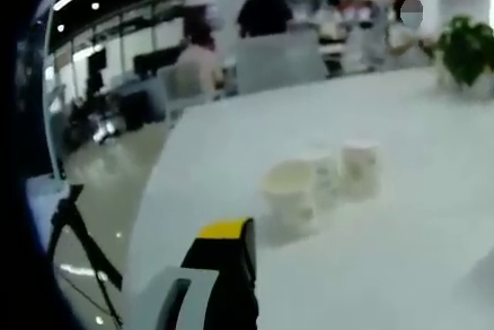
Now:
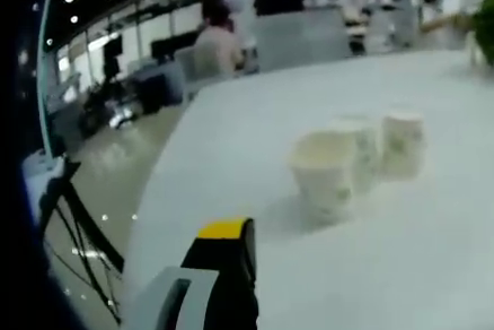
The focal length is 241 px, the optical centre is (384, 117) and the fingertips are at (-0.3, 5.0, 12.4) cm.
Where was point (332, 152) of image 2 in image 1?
[297, 179]
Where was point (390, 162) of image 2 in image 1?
[351, 184]
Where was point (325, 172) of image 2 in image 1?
[291, 195]
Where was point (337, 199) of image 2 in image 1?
[302, 218]
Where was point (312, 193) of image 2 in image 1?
[283, 213]
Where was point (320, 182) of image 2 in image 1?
[288, 204]
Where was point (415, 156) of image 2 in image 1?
[372, 179]
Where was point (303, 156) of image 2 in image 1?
[274, 182]
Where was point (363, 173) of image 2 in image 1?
[325, 196]
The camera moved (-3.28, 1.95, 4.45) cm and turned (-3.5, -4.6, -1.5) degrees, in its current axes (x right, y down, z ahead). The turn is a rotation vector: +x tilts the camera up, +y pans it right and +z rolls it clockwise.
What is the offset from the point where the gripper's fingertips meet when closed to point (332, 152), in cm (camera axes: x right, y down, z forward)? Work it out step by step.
In image 1: (297, 179)
Lens distortion: too large to triangulate
Estimated depth ≈ 24.7 cm
Right of the camera ≈ -5.5 cm
Down from the camera ≈ 3.7 cm
Offset = (right, down, depth) - fingertips = (-5.5, 3.7, 24.7) - (-0.3, 5.0, 12.4) = (-5.2, -1.3, 12.3) cm
Is that point where the fingertips would close? no
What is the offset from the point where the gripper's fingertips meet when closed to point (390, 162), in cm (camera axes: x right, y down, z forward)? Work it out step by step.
In image 1: (351, 184)
Lens distortion: too large to triangulate
Estimated depth ≈ 31.4 cm
Right of the camera = (x - centre x) * depth / focal length = (390 - 384) * 31.4 / 241 = 0.8 cm
Down from the camera = (y - centre y) * depth / focal length = (162 - 117) * 31.4 / 241 = 5.9 cm
Offset = (right, down, depth) - fingertips = (0.8, 5.9, 31.4) - (-0.3, 5.0, 12.4) = (1.1, 0.9, 19.0) cm
Is that point where the fingertips would close? no
